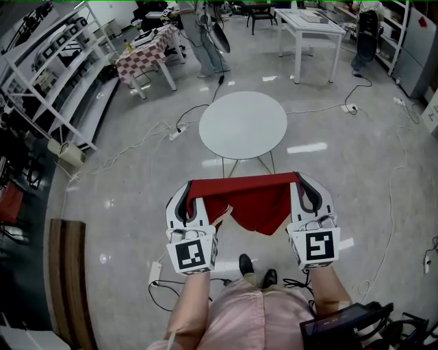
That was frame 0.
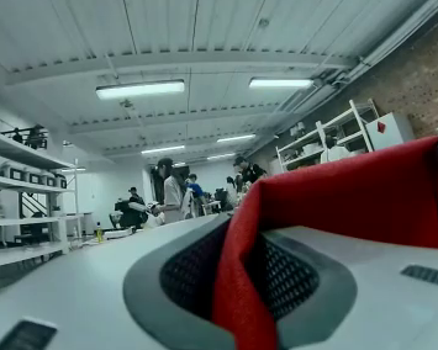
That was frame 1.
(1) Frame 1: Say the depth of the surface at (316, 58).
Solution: ~2.55 m.
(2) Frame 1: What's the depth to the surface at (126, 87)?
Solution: ~2.14 m.
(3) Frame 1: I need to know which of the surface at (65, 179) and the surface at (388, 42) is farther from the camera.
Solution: The surface at (65, 179).
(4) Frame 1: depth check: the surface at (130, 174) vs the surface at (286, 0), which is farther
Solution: The surface at (130, 174).
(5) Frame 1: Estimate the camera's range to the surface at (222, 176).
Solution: ~6.04 m.
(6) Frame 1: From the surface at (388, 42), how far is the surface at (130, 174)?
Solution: ~6.72 m.
